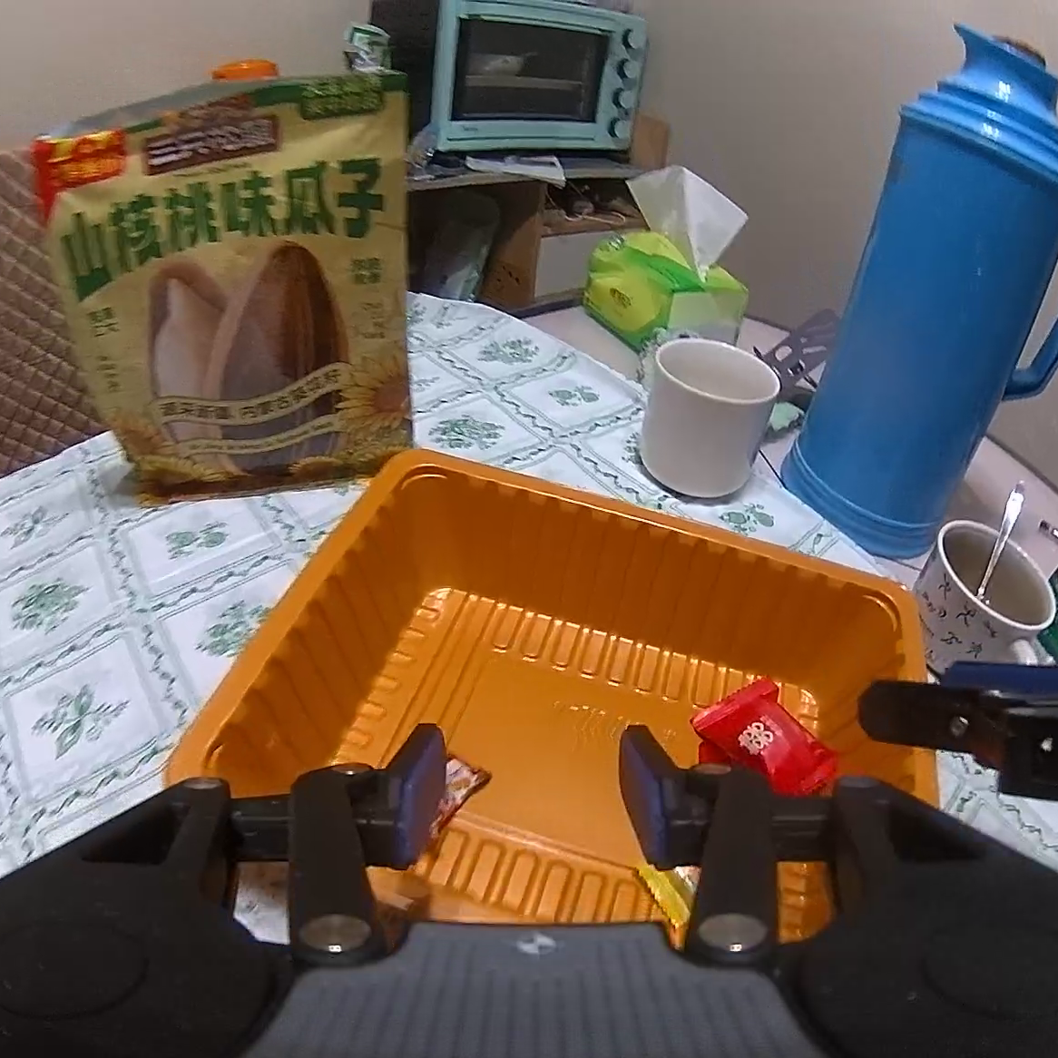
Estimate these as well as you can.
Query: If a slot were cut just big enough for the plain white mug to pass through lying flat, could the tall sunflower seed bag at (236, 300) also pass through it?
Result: No
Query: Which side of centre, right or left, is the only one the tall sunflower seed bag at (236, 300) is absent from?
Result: Right
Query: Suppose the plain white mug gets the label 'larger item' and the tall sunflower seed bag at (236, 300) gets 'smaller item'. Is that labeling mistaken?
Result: Yes
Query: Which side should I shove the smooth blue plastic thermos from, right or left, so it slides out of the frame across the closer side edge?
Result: Left
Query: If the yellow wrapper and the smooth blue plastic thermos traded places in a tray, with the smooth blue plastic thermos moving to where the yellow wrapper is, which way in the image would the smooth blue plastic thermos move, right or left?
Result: Left
